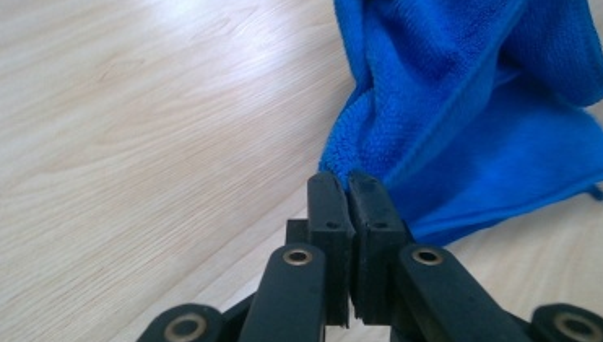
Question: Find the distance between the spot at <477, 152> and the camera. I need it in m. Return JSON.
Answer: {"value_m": 0.187}

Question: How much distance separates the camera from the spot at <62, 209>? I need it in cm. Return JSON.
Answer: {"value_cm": 17.8}

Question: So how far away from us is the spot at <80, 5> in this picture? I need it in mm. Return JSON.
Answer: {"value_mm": 290}

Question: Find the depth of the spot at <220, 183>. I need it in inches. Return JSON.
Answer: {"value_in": 7.3}

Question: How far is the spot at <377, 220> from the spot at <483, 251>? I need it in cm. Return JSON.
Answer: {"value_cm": 11.0}

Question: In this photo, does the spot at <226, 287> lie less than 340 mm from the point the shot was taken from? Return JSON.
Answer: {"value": true}

